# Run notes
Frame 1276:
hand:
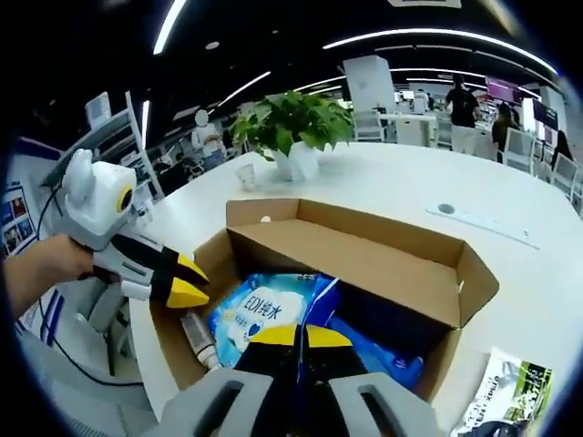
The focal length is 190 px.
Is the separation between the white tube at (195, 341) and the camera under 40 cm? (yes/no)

Yes

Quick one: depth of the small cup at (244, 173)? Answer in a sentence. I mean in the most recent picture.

The z-distance from the camera to the small cup at (244, 173) is 64 cm.

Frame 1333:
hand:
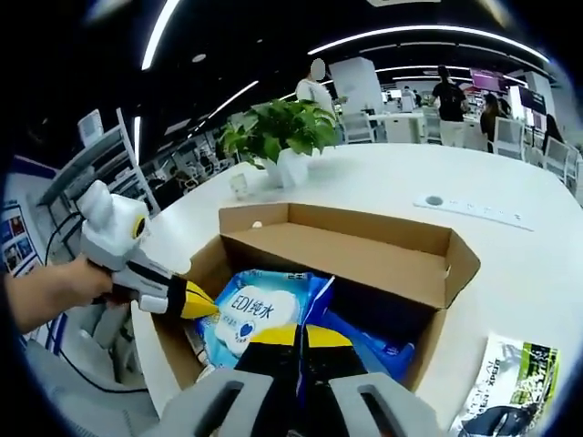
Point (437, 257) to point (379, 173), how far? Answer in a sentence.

Taking depth into account, point (437, 257) and point (379, 173) are 39 cm apart.

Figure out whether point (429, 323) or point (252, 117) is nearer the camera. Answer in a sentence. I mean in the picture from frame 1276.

Of point (252, 117) and point (429, 323), the camera is closer to point (429, 323).

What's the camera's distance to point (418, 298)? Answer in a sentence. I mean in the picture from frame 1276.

The camera is separated from point (418, 298) by 12 cm.

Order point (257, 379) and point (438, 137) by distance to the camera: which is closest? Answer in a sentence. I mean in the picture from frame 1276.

In the depth comparison of point (257, 379) and point (438, 137), the closer one is point (257, 379).

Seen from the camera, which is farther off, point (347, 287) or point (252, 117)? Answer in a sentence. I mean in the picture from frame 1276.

Out of point (347, 287) and point (252, 117), the one further from the camera is point (252, 117).

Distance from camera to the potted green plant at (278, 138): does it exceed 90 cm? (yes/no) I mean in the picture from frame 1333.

No

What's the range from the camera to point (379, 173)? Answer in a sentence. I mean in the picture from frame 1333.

Point (379, 173) sits 53 cm from the camera.

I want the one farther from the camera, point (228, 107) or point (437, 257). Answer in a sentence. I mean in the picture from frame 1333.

Looking at point (228, 107) and point (437, 257), the one further back is point (228, 107).

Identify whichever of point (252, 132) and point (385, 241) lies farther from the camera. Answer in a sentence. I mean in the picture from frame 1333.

Comparing point (385, 241) and point (252, 132), the more distant object is point (252, 132).

